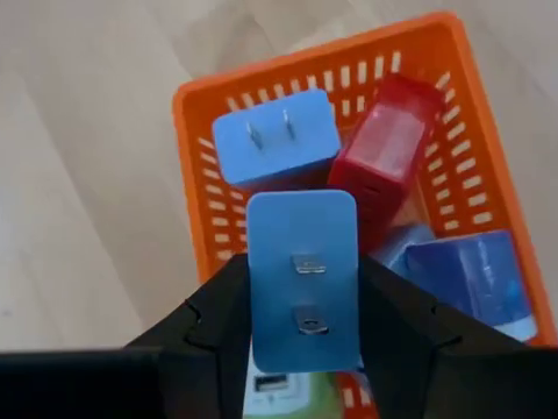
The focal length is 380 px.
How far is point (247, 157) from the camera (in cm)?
14.4
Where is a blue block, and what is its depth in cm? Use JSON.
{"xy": [300, 221], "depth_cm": 9.3}
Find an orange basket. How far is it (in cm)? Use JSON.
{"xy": [419, 47], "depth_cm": 14.4}
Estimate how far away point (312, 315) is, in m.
0.092
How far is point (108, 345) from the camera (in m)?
0.203
